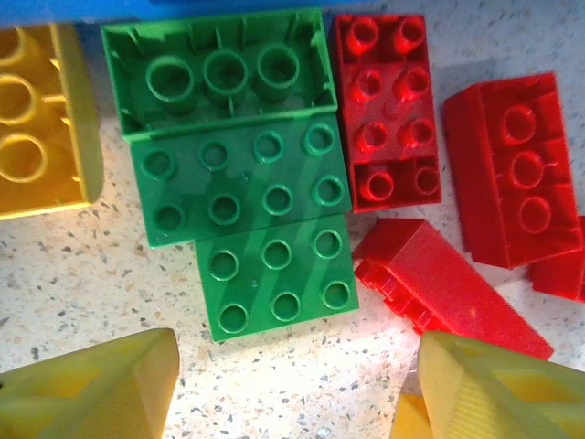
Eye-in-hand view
### After mirroring the image left-to-right, on which side of the gripper, right or left, would the yellow lego located at [51, 164] sit?
Right

### Which side of centre would the yellow lego located at [51, 164] appear on in a copy of this photo wrongly mirrored left-to-right once, left or right?
Right

